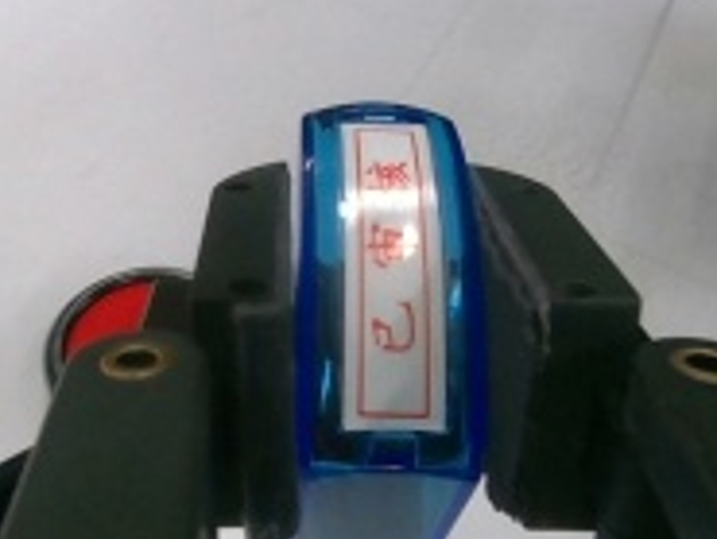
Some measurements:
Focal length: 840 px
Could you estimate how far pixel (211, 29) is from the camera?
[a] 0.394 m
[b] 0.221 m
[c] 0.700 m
[a] 0.394 m
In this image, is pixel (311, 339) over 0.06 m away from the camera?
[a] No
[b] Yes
[b] Yes
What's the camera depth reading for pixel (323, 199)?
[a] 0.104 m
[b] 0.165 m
[a] 0.104 m
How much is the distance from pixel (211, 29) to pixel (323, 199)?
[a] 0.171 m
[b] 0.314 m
[b] 0.314 m
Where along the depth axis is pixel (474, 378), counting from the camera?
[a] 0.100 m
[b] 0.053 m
[a] 0.100 m
